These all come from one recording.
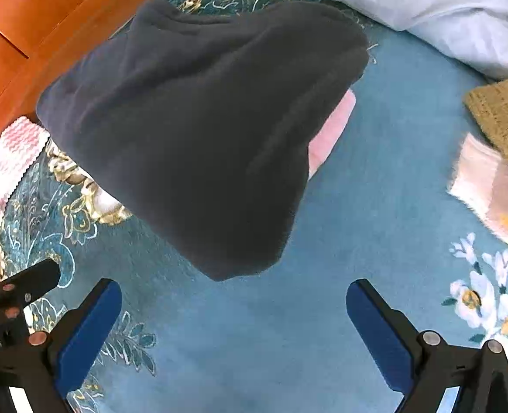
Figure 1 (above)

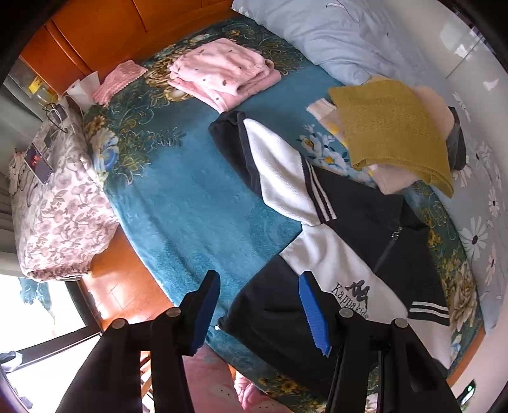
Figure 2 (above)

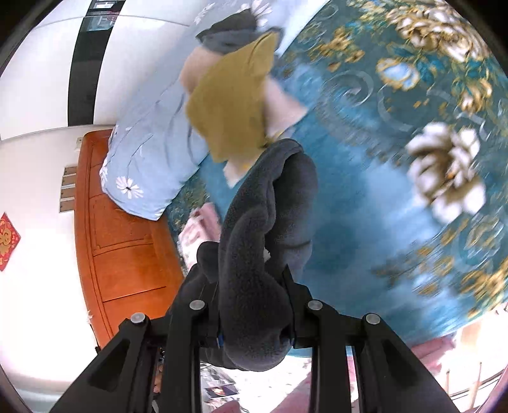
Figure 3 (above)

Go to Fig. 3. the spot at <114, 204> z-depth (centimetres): 96.5
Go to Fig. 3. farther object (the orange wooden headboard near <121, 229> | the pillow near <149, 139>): orange wooden headboard
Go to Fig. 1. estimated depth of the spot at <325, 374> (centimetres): 19.3
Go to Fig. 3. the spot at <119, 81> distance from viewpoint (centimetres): 97.1
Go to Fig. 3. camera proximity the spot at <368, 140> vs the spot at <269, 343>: spot at <269, 343>
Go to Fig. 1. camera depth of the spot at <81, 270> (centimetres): 27.9
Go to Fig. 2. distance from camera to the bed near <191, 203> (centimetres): 42.6
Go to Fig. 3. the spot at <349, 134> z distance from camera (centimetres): 30.3
